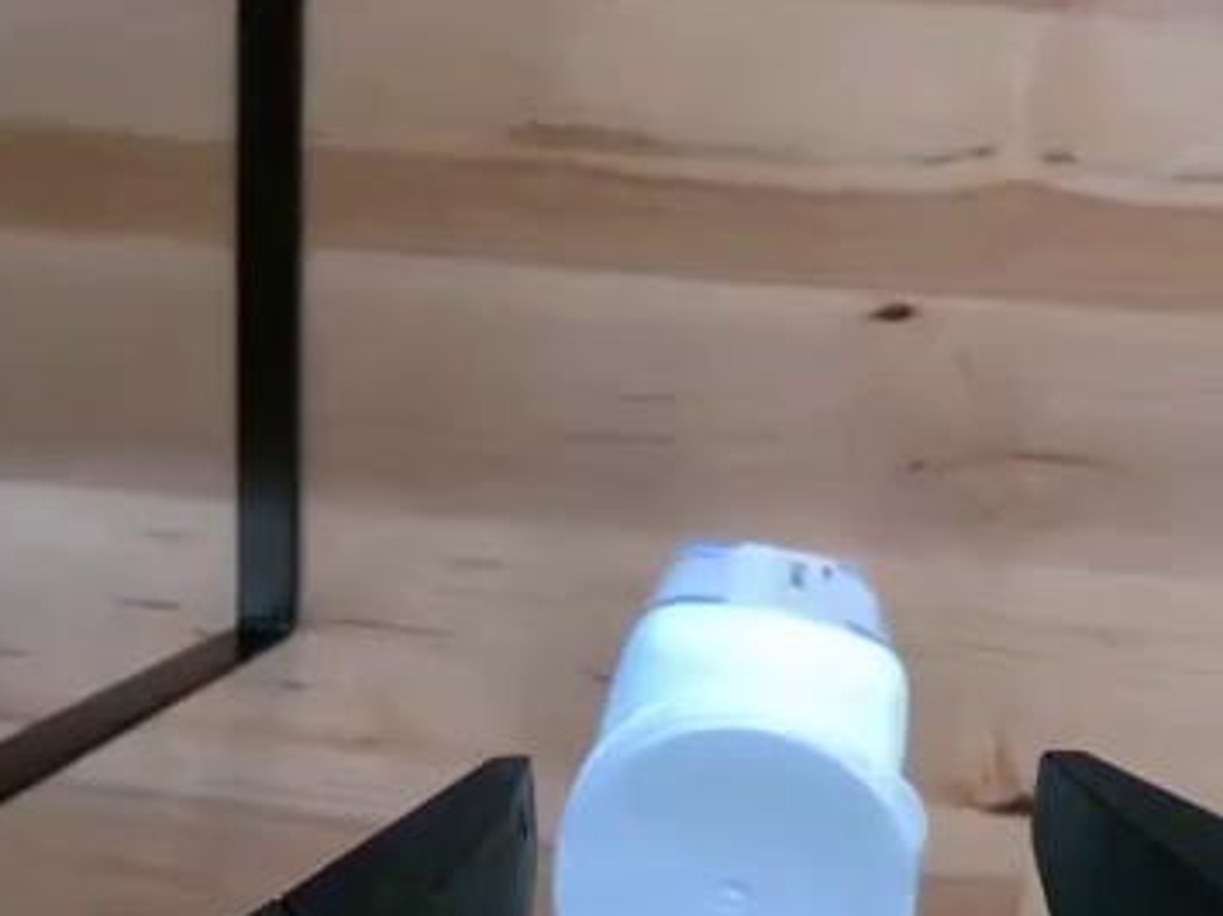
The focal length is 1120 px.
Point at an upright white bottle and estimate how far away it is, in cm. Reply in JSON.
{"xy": [735, 852], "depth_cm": 11.9}
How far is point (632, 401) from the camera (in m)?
0.194
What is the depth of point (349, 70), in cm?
18.8
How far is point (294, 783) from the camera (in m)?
0.213
